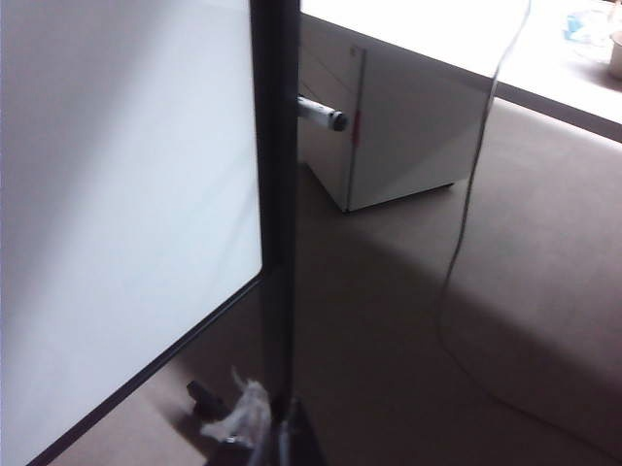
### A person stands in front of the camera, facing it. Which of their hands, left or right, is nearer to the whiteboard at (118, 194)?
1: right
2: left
1: right

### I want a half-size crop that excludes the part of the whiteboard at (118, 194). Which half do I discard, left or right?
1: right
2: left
2: left

